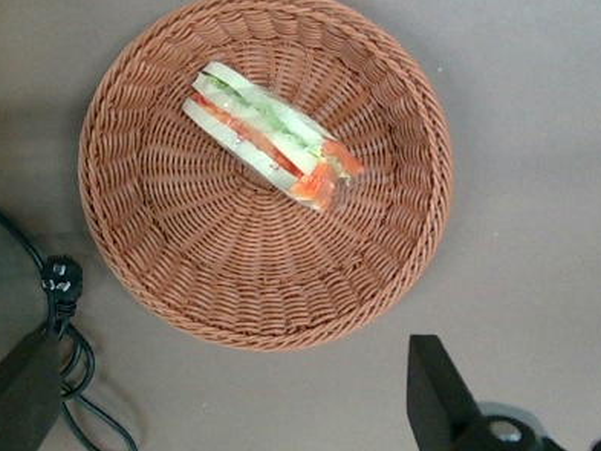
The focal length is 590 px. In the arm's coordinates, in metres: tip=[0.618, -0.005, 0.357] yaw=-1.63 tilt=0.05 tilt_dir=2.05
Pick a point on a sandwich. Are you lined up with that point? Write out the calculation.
Sandwich: at (265, 133)
Spot straight below the gripper: (278, 163)
Gap right in the picture ≈ -0.009 m
Gap up in the picture ≈ 0.017 m
Picture right, in the arm's axes = (cos(yaw), sin(yaw)) = (cos(-1.63), sin(-1.63)) = (-0.059, -0.998)
Picture up, in the arm's axes = (-sin(yaw), cos(yaw)) = (0.998, -0.059)
Move = gap right × picture right + gap up × picture up = -0.009 × (-0.059, -0.998) + 0.017 × (0.998, -0.059) = (0.017, 0.008) m
Target = tip + move = (0.618, -0.005) + (0.017, 0.008) = (0.635, 0.003) m
Distance to move = √(0.017² + 0.008²) = 0.019 m
Lined up (within 0.02 m)? 0.019 < 0.02, so yes
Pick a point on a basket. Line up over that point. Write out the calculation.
Basket: at (172, 268)
Spot straight below the gripper: (278, 163)
Gap right in the picture ≈ -0.099 m
Gap up in the picture ≈ -0.115 m
Picture right, in the arm's axes = (cos(yaw), sin(yaw)) = (cos(-1.63), sin(-1.63)) = (-0.059, -0.998)
Picture up, in the arm's axes = (-sin(yaw), cos(yaw)) = (0.998, -0.059)
Move = gap right × picture right + gap up × picture up = -0.099 × (-0.059, -0.998) + (-0.115) × (0.998, -0.059) = (-0.109, 0.106) m
Target = tip + move = (0.618, -0.005) + (-0.109, 0.106) = (0.509, 0.101) m
Distance to move = √((-0.109)² + 0.106²) = 0.152 m
Lined up to begin with (within 0.02 m)? 0.152 ≥ 0.02, so no
